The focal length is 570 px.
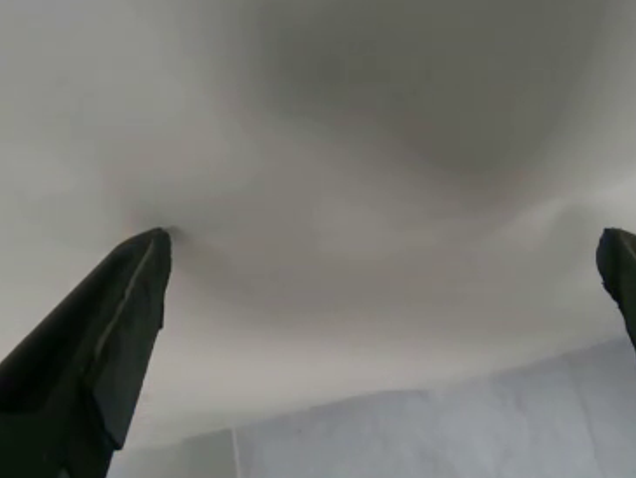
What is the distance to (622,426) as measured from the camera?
61.0 centimetres

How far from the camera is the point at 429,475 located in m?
0.74

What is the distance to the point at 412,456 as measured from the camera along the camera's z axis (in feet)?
2.50

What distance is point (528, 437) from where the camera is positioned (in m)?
0.67

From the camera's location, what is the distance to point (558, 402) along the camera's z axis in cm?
65.8
